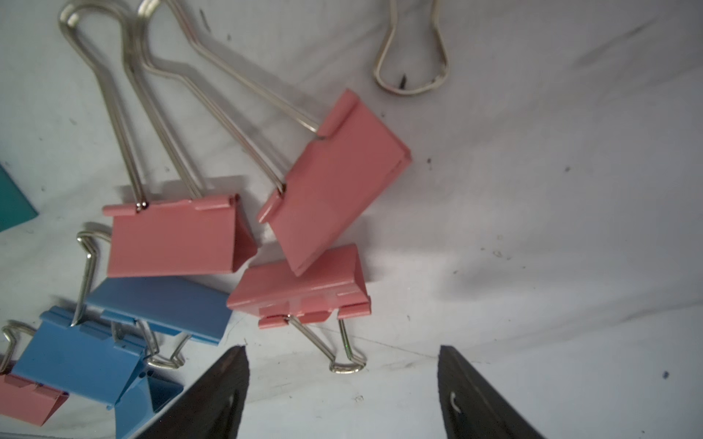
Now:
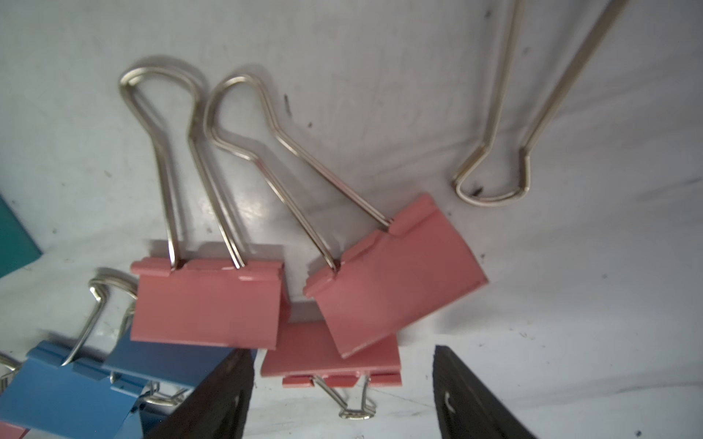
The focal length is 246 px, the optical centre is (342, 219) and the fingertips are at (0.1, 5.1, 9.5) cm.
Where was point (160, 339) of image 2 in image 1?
[132, 273]
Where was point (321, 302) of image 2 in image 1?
[274, 227]
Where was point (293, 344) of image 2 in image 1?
[257, 276]
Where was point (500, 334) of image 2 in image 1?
[472, 257]
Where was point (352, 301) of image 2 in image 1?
[299, 217]
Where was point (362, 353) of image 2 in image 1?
[315, 269]
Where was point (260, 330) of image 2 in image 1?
[219, 256]
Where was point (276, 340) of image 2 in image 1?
[233, 263]
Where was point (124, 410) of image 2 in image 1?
[128, 368]
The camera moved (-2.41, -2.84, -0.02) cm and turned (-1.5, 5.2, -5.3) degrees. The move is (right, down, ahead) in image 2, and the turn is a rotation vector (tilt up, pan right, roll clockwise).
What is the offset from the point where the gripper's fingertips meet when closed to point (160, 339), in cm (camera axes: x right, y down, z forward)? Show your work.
In image 1: (132, 273)
Lens distortion: small
Corrected for the turn = (132, 273) rotated by (1.5, -5.2, 5.3) degrees = (87, 248)
Shift in y = 248 - 339 = -91 px
Pixels from centre = 248 - 219 = 29 px
Depth = (focal length * move down - pixels from centre * move ahead) / shift = (246 * (-2.84) - 29 * (-0.02)) / (-91) = (-698.64 - (-0.58)) / (-91) = -698.06 / (-91) = 7.7 cm
Right of the camera ~ -5.7 cm
Down from the camera ~ 3.5 cm
From the fingertips = (right, down, depth) - fingertips = (-5.7, 3.5, 7.7) - (0.1, 5.1, 9.5) = (-5.8, -1.6, -1.8) cm
Between the fingers? no
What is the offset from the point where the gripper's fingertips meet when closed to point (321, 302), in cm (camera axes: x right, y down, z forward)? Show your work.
In image 1: (274, 227)
Lens distortion: small
Corrected for the turn = (274, 227) rotated by (1.5, -5.2, 5.3) degrees = (249, 213)
Shift in y = 213 - 302 = -89 px
Pixels from centre = 213 - 219 = -6 px
Depth = (focal length * move down - pixels from centre * move ahead) / shift = (246 * (-2.84) - (-6) * (-0.02)) / (-89) = (-698.64 - 0.12) / (-89) = -698.76 / (-89) = 7.9 cm
Right of the camera ~ -0.7 cm
Down from the camera ~ 2.5 cm
From the fingertips = (right, down, depth) - fingertips = (-0.7, 2.5, 7.9) - (0.1, 5.1, 9.5) = (-0.8, -2.6, -1.6) cm
Between the fingers? no
